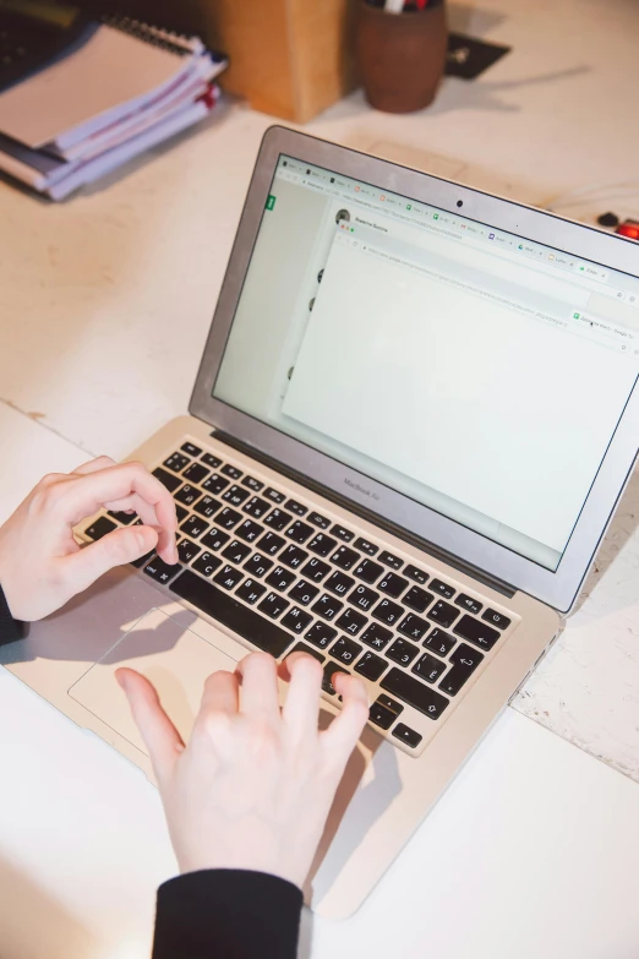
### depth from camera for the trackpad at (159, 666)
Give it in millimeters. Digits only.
805

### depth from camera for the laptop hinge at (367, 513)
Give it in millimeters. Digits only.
879

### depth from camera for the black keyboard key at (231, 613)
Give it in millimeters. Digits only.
823

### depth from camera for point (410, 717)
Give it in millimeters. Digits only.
767

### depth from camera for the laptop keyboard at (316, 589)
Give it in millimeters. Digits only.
826

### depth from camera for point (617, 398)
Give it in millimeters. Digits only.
766

